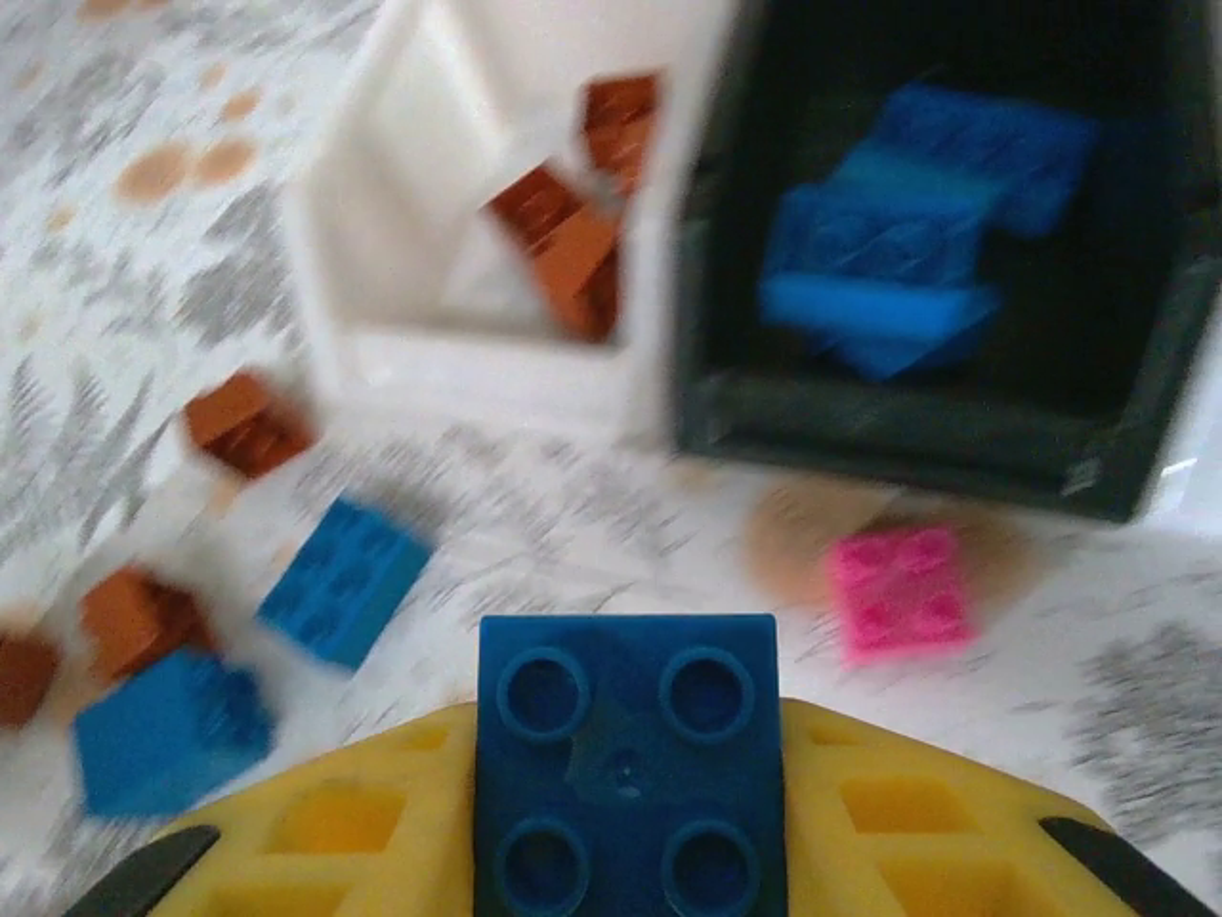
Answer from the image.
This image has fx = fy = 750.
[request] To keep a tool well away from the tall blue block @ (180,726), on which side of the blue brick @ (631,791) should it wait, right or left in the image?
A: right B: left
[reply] A
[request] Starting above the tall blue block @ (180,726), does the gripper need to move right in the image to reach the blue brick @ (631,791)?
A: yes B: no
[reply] A
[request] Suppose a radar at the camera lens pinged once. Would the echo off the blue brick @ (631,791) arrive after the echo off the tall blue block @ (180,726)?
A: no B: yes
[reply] A
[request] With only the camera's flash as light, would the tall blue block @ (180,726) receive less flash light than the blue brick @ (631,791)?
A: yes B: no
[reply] A
